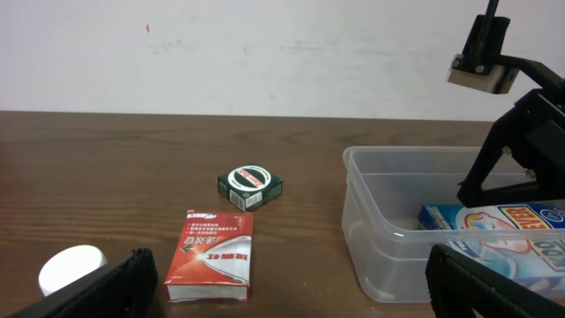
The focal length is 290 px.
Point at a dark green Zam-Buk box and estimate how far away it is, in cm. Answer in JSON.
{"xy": [250, 185], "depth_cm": 36.3}
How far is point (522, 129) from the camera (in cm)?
18.7
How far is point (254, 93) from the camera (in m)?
0.591
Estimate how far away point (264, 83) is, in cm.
58.3
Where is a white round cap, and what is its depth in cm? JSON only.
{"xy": [81, 259], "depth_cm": 16.5}
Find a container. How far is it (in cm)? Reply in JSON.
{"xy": [403, 177], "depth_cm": 33.1}
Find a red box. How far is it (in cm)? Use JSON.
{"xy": [208, 270], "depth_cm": 25.0}
